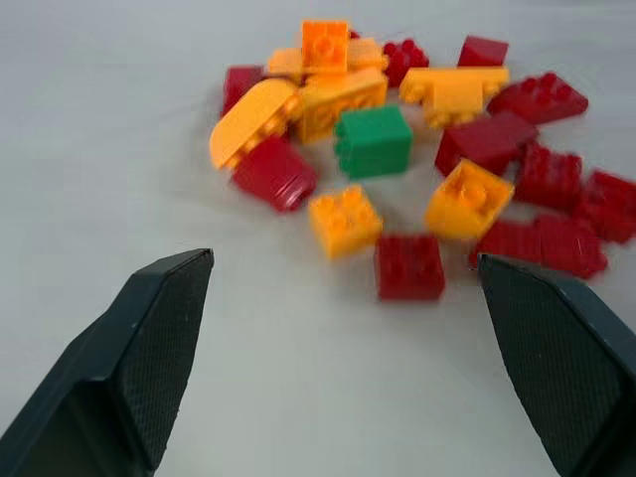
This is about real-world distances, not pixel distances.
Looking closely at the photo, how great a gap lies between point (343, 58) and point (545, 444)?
0.831ft

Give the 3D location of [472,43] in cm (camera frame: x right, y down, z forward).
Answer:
(11.8, -15.1, 29.7)

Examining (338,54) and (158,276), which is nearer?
(158,276)

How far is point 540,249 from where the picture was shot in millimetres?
197

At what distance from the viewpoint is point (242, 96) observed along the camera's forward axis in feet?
0.89

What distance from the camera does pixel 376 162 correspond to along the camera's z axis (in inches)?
9.62

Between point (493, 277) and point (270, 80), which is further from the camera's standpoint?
point (270, 80)

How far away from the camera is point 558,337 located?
7.0 centimetres

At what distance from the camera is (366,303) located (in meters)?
0.21

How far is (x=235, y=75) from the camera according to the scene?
285mm

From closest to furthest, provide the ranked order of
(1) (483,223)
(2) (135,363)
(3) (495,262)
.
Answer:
(2) (135,363) → (3) (495,262) → (1) (483,223)

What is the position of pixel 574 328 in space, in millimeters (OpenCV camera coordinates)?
(44, 15, 66)

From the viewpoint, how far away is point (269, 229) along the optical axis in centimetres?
24.3

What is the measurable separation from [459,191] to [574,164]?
0.262 ft

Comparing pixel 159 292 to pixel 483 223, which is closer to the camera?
pixel 159 292

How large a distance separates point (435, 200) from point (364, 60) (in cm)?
13.1

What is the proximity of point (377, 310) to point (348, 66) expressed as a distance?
17.5 centimetres

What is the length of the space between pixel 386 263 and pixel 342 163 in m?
0.08

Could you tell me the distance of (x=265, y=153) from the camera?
0.775 feet

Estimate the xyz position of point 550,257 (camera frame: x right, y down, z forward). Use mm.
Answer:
(116, 9, 194)

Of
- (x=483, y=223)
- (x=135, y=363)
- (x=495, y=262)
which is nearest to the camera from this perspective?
(x=135, y=363)

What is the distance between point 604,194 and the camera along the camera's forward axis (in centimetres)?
21.3

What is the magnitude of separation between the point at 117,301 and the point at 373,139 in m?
0.19
